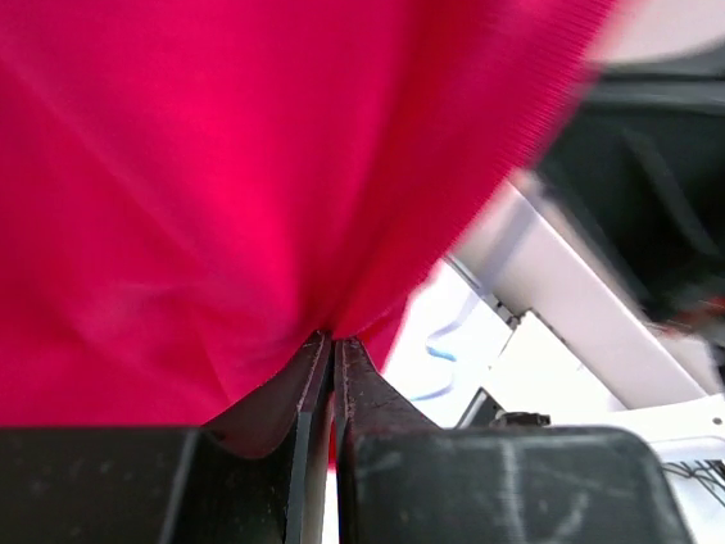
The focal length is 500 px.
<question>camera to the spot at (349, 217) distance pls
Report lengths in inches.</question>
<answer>6</answer>
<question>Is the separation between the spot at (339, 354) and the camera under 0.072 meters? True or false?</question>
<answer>false</answer>
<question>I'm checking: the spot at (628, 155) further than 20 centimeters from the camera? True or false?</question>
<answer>false</answer>
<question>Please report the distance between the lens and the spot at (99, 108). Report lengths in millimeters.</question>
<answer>132</answer>
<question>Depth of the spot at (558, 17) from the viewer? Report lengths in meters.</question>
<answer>0.10</answer>
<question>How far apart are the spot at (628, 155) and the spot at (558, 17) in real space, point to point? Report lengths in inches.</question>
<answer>2</answer>
